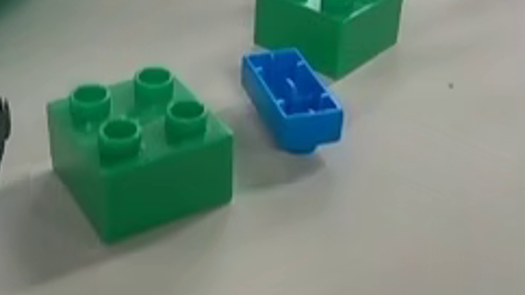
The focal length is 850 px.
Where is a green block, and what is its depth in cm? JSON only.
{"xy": [139, 152], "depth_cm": 18.1}
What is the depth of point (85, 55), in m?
0.253
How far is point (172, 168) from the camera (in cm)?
18.3
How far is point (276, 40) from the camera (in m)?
0.253
